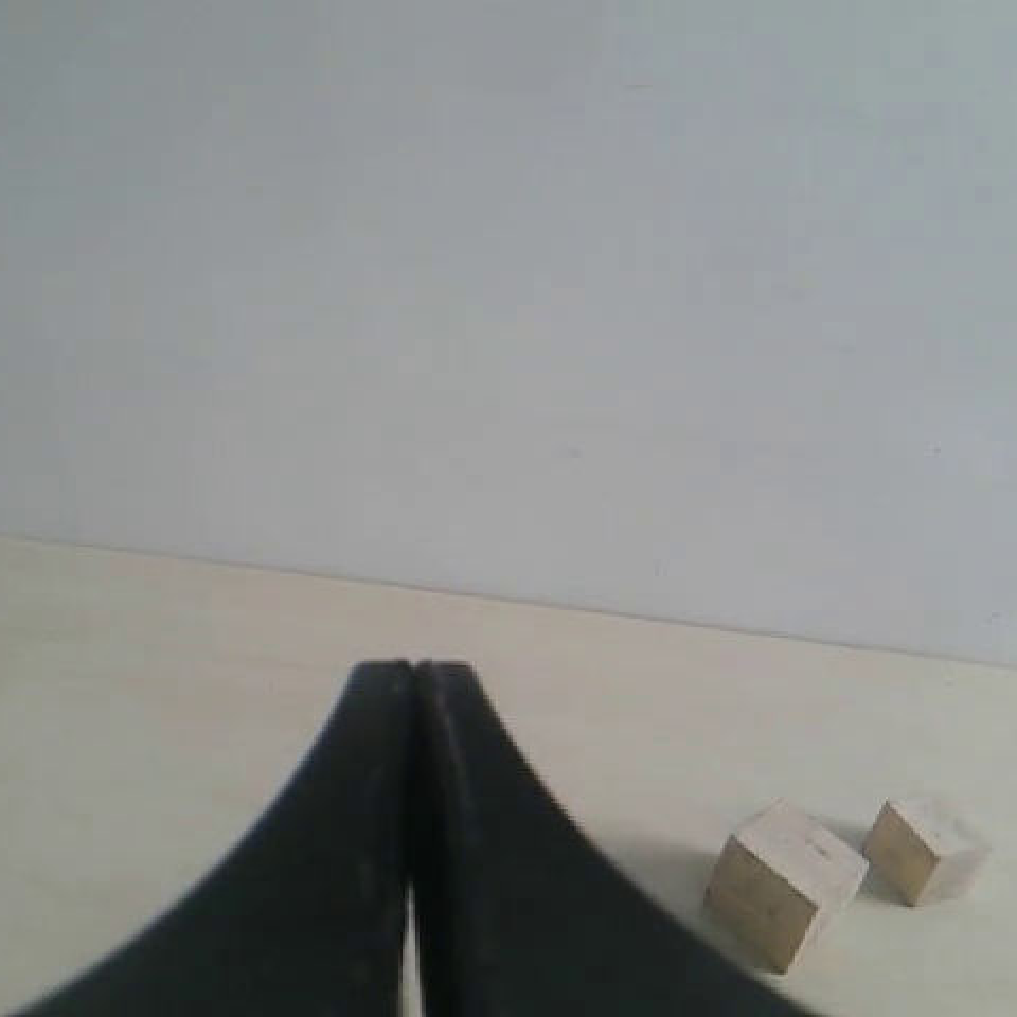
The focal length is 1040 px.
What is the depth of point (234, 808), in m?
0.541
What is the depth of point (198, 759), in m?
0.566
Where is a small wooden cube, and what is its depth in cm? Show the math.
Position in the image: (784, 878)
Edge pixels: (734, 932), (825, 831)
Apparent size = sqrt((825 - 734)^2 + (932 - 831)^2) = 136 px
True size ≈ 6.7 cm
Distance = focal length * true size / apparent size = 1040 * 6.7 / 136 = 51.2 cm
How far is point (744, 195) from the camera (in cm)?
60.4
